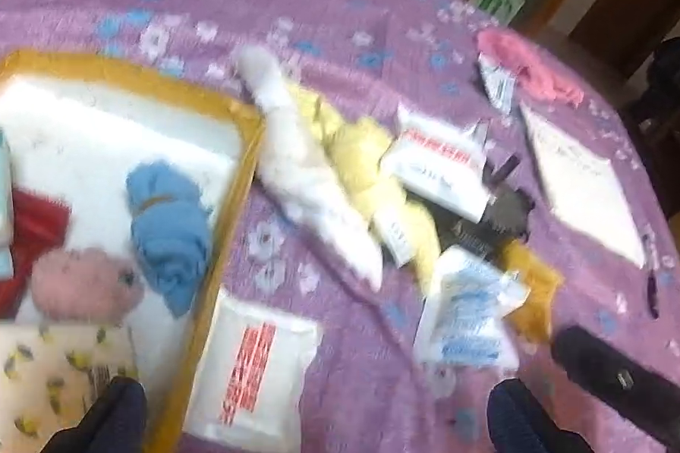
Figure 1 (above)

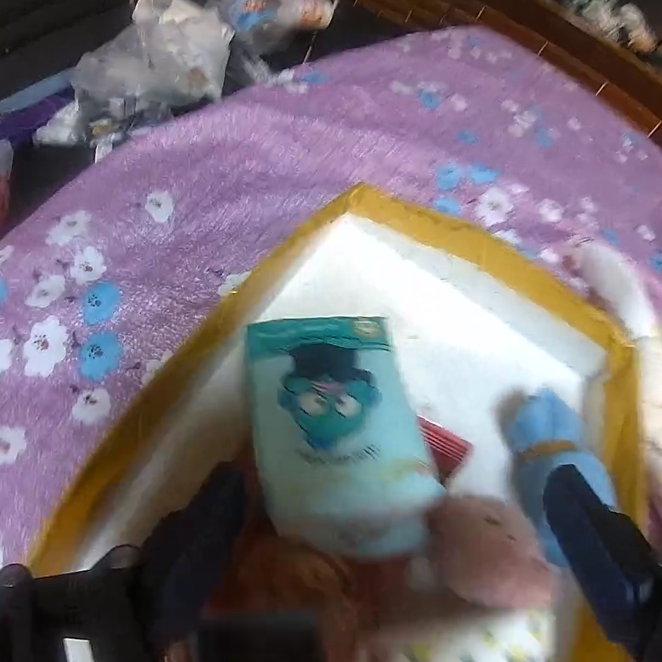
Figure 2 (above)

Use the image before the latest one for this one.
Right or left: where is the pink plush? left
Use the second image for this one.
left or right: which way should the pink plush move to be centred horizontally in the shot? left
